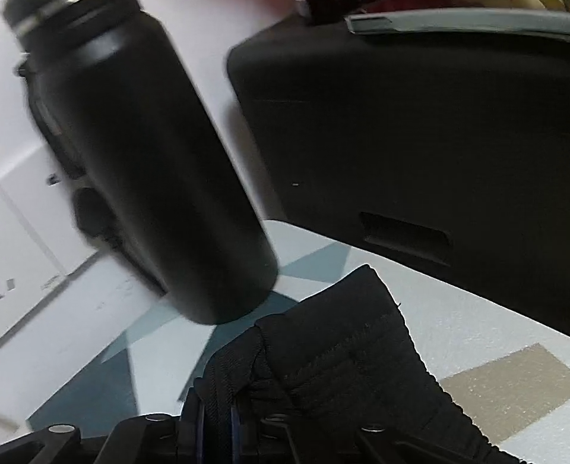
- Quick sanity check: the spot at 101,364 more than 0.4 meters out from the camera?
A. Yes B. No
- B.
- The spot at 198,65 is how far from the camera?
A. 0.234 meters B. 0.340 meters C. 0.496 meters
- B.
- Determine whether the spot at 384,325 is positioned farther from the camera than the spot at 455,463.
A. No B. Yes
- B.
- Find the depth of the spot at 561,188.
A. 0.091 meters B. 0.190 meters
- B.
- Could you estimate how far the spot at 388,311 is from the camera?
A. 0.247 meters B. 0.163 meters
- B.
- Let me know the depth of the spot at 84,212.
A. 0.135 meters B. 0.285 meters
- B.
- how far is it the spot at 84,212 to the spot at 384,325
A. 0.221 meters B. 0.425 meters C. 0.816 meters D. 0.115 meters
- A.
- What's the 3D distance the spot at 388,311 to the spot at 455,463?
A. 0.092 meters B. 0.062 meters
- A.
